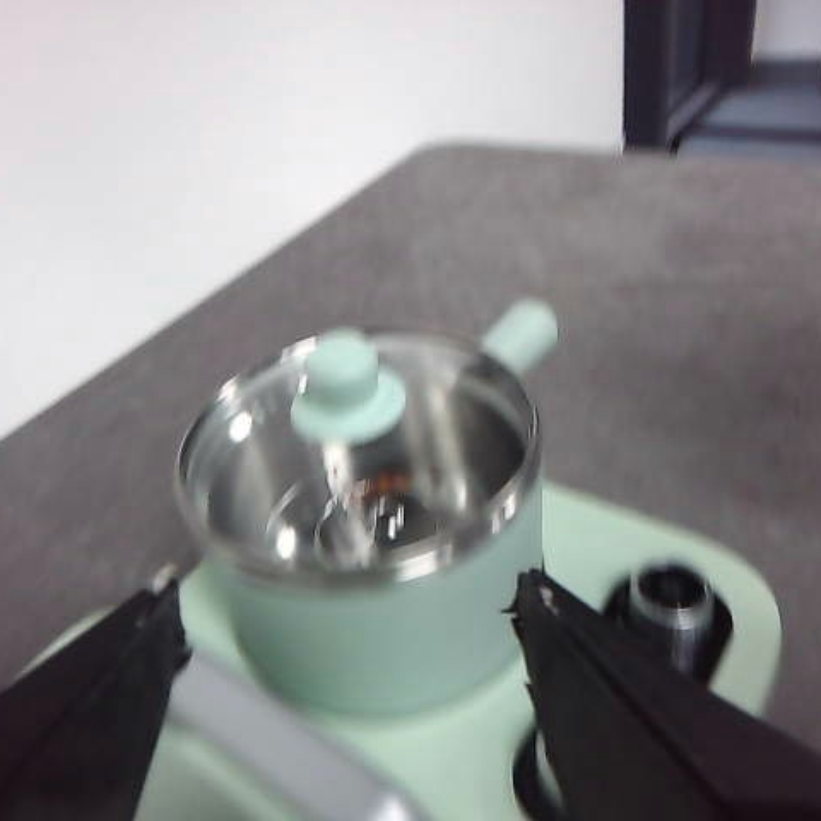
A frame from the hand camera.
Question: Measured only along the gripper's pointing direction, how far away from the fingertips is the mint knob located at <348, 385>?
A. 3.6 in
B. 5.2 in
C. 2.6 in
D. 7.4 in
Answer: D

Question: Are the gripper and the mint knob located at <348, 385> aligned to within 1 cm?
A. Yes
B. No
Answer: B

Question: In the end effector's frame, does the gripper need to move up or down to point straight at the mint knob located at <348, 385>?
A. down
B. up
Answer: A

